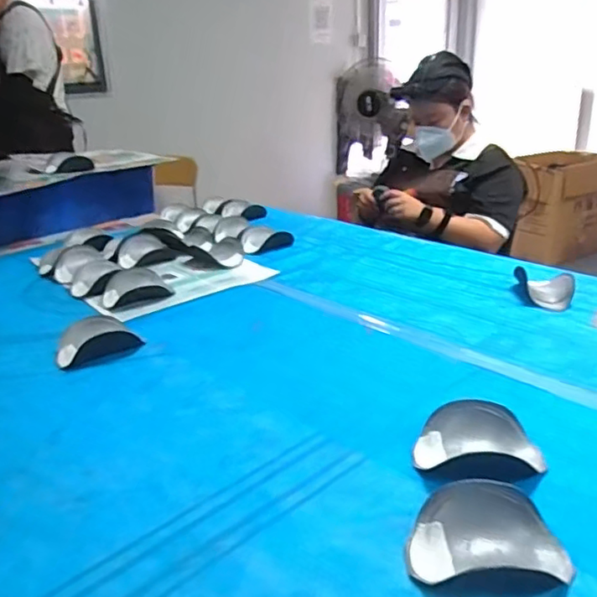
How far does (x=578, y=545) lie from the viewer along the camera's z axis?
558 mm

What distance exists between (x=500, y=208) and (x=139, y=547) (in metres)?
1.484

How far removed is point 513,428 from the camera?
2.320 ft

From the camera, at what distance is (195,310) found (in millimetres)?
1159

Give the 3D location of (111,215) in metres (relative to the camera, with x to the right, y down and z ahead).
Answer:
(-0.609, -0.271, 1.935)

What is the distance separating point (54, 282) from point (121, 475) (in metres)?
0.839

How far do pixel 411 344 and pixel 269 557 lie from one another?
49.7 cm

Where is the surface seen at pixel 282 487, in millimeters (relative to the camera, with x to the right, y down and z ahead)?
(-17, 210, 661)

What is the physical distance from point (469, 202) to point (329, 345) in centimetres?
93.9

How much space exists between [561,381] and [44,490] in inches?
27.23

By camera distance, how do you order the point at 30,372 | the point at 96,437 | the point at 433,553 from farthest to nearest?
the point at 30,372 → the point at 96,437 → the point at 433,553

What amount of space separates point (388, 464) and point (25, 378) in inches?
24.31

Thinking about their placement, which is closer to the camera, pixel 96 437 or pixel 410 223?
pixel 96 437

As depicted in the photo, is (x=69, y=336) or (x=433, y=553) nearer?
(x=433, y=553)

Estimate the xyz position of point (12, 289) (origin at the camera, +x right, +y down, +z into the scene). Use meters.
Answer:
(-0.673, -0.021, 1.399)

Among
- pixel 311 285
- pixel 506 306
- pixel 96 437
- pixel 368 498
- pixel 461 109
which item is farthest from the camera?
pixel 461 109

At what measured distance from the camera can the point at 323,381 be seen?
0.891 meters

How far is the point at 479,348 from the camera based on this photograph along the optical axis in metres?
0.961

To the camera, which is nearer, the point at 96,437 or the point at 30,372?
the point at 96,437

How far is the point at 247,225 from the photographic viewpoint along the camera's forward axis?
64.62 inches

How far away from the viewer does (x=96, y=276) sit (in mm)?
1335

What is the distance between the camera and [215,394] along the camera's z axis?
868mm

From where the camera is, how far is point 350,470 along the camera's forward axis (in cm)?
68.4
